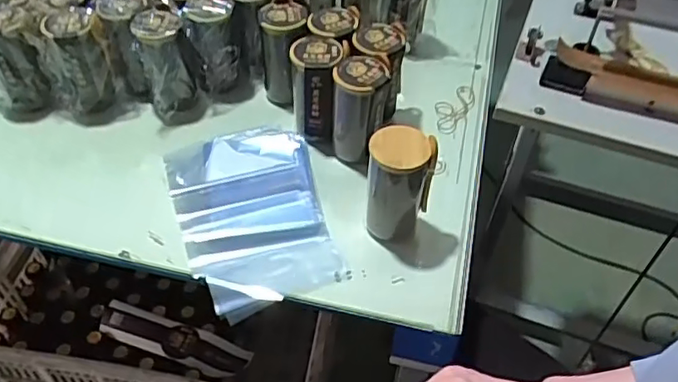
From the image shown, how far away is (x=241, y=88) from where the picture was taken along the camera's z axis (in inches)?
36.20

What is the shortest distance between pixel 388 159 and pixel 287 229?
0.549 ft

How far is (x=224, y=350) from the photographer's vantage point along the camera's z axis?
40.77 inches

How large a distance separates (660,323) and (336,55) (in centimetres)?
99.4

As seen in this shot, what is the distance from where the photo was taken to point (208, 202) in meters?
0.741

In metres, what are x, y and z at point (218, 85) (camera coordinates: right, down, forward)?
(-0.176, -0.154, 0.894)

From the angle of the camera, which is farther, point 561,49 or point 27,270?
point 27,270

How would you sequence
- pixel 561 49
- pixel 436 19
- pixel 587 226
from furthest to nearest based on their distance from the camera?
1. pixel 587 226
2. pixel 436 19
3. pixel 561 49

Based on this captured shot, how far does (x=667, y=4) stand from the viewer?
62.7cm

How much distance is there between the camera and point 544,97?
68.4 centimetres

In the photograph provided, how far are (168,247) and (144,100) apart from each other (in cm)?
27.1

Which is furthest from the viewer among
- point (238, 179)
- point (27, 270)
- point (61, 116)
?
point (27, 270)

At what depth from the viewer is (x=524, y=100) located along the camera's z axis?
2.221 feet

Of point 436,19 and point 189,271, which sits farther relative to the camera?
point 436,19

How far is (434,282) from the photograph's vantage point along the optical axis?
70.3 cm

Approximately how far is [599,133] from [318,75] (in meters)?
0.336

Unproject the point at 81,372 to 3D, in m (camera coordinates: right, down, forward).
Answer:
(-0.403, 0.283, 0.950)

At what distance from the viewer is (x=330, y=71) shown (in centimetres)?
76.5

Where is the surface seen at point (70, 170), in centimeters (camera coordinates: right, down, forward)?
(-34.9, -2.6, 78.9)

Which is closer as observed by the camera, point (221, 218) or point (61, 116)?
point (221, 218)

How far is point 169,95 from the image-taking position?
839mm

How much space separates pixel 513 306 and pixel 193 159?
795 millimetres

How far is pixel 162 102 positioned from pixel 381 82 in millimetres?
310
